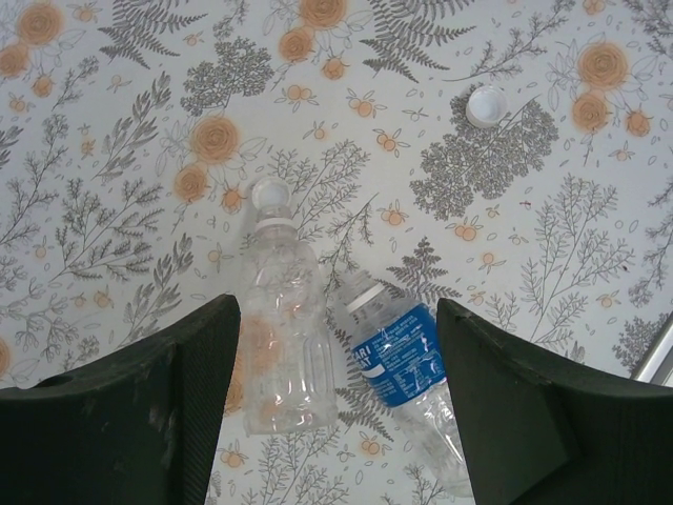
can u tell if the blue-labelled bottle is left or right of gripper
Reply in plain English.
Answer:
From what I can see, right.
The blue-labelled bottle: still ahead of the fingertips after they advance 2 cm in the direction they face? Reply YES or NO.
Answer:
YES
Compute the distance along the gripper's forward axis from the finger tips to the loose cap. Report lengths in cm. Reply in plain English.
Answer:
Approximately 22.5 cm.
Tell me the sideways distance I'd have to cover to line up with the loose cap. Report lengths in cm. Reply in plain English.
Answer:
That's 12.0 cm to the right.
